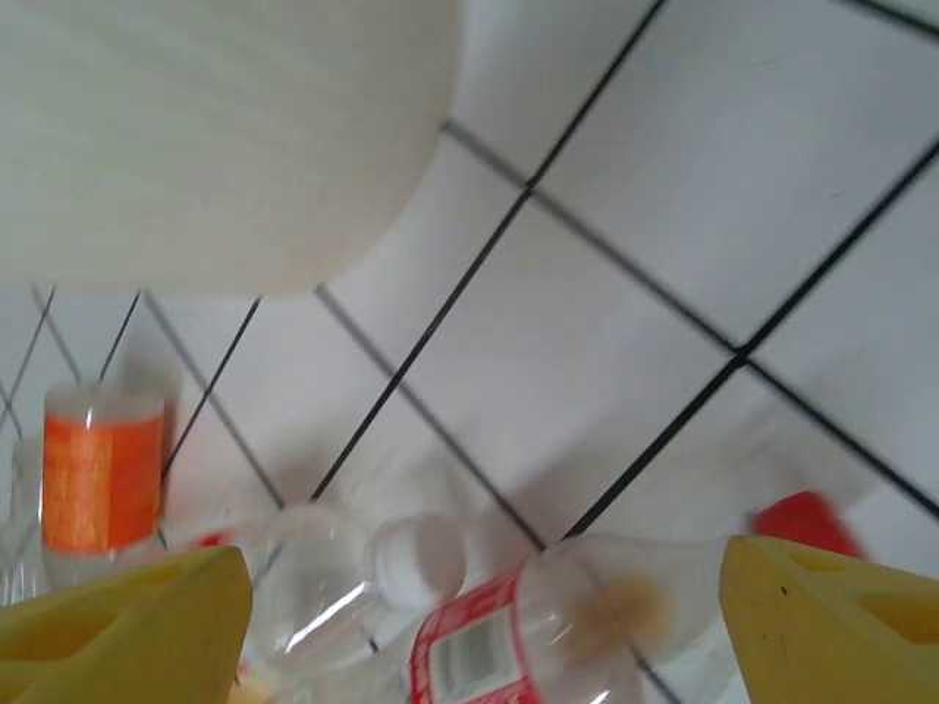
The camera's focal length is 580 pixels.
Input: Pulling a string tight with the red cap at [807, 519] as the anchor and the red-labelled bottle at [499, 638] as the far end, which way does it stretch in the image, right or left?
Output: Left.
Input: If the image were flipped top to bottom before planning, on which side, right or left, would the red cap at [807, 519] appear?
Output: Right.
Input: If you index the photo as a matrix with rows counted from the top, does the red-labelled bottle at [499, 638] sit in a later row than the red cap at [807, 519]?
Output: Yes.
